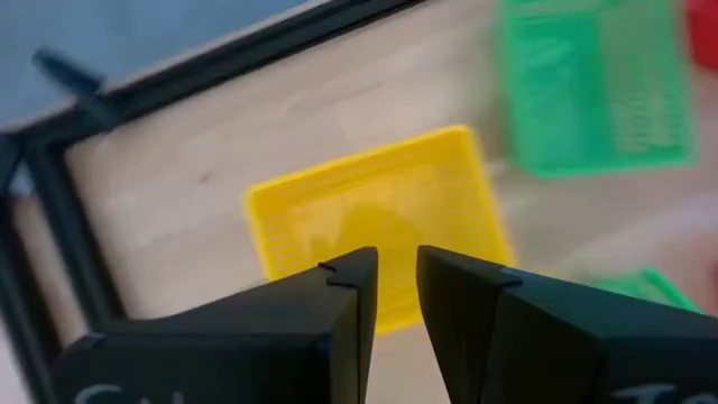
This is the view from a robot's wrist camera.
Q1. How far does the spot at pixel (261, 209) lie from the point of view of this shot?
Options: 14.7 centimeters | 24.2 centimeters
A1. 24.2 centimeters

Q2. the camera and the spot at pixel (33, 227) less than 70 centimeters apart?
Options: No | Yes
A2. Yes

Q3. Please report the distance between the lens and the spot at pixel (380, 268).
Options: 51.2 centimeters | 27.7 centimeters | 14.9 centimeters
A3. 27.7 centimeters

Q4. what depth is the spot at pixel (552, 204) at
Options: 29.8 centimeters | 14.6 centimeters | 7.1 centimeters | 60.9 centimeters
A4. 29.8 centimeters

Q5. What is the distance between the camera and the spot at pixel (468, 89)?
Options: 29.8 centimeters | 61.5 centimeters
A5. 29.8 centimeters

Q6. How far is the spot at pixel (675, 118) from where the picture was taken?
Options: 16.0 centimeters | 25.9 centimeters | 41.9 centimeters
A6. 25.9 centimeters

